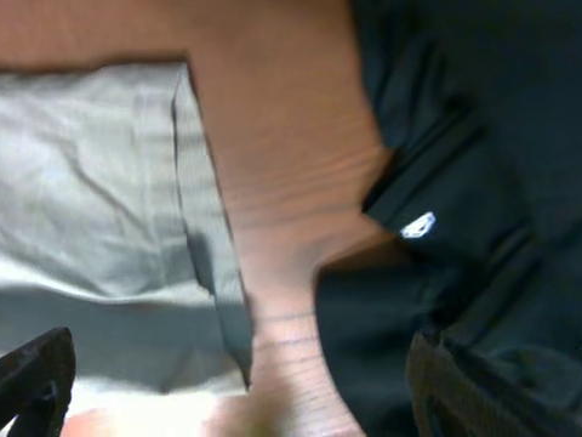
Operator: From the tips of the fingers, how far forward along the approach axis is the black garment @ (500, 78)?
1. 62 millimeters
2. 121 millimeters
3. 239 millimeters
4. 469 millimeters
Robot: 2
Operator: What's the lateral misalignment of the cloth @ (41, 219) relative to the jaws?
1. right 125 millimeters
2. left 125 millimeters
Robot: 2
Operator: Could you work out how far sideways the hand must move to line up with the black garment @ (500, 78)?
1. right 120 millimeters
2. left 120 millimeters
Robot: 1
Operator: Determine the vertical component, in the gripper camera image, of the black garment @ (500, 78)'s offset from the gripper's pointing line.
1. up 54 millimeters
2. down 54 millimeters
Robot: 1
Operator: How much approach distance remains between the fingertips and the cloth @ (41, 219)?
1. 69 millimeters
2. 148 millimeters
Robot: 2
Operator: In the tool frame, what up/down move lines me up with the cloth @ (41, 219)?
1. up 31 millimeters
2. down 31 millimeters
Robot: 2
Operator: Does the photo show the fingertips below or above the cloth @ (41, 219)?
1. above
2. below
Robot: 2
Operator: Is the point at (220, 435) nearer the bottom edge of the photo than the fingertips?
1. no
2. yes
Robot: 2
